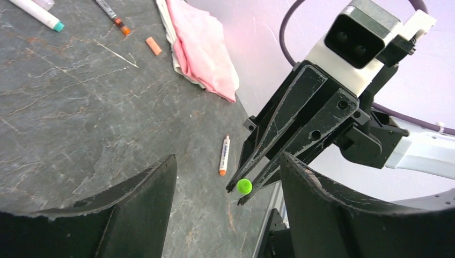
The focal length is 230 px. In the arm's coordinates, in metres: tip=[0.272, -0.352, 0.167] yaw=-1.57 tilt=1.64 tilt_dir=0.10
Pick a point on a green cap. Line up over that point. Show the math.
Green cap: at (243, 185)
Where the gripper would land: (92, 223)
Gap right in the picture ≈ 0.023 m
Gap up in the picture ≈ -0.007 m, ignoring height (the point only appears above the landing spot because of the viewpoint)
Picture right, in the arm's axes = (cos(yaw), sin(yaw)) = (cos(-1.57), sin(-1.57)) = (0.001, -1.000)
Picture up, in the arm's axes = (-sin(yaw), cos(yaw)) = (1.000, 0.001)
Move = gap right × picture right + gap up × picture up = 0.023 × (0.001, -1.000) + (-0.007) × (1.000, 0.001) = (-0.007, -0.023) m
Goal = tip + move = (0.272, -0.352) + (-0.007, -0.023) = (0.265, -0.375) m
Distance to move = √((-0.007)² + (-0.023)²) = 0.024 m
Lined up already (within 0.02 m)? 0.024 ≥ 0.02, so no
